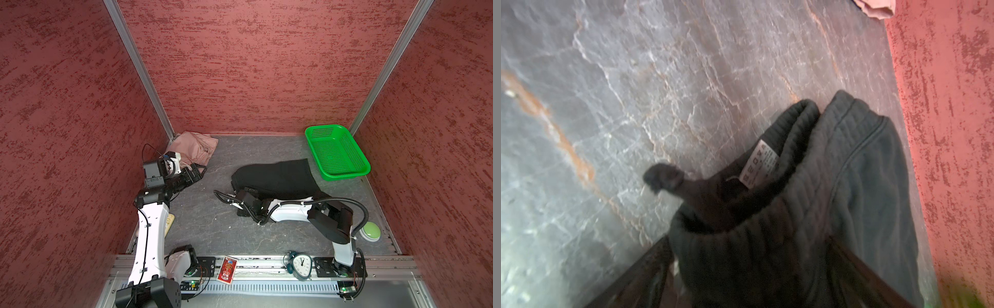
Prompt: The gripper tips — how far from the white care label located at (758, 162) (millimetres)? No need to be exact.
Response: 53mm, roughly.

